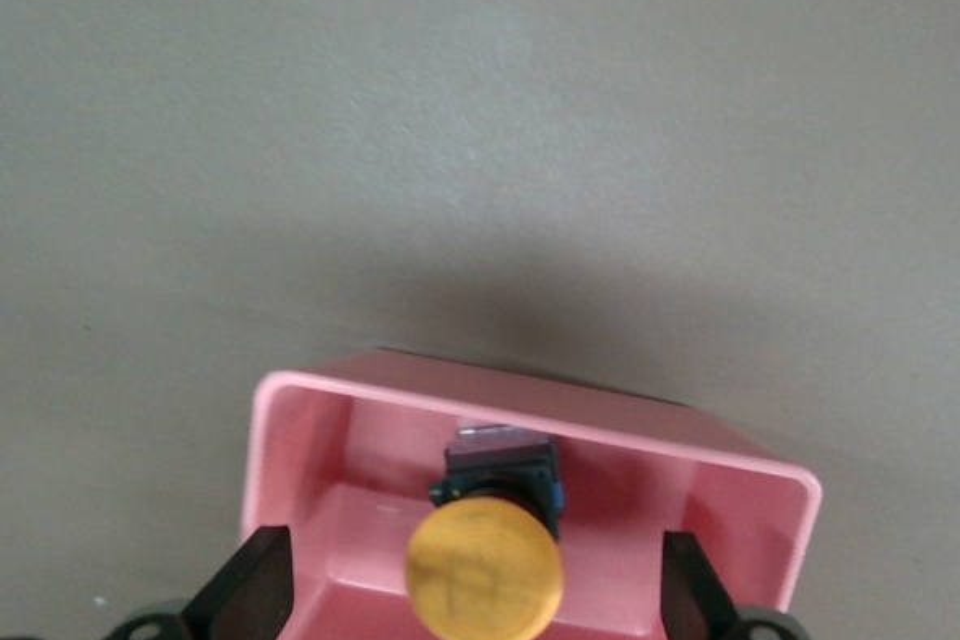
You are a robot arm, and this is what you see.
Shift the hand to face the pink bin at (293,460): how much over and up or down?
54 millimetres left; 18 millimetres up

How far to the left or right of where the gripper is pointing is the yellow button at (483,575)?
1 millimetre right

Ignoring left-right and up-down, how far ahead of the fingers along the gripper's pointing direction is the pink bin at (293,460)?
~15 millimetres

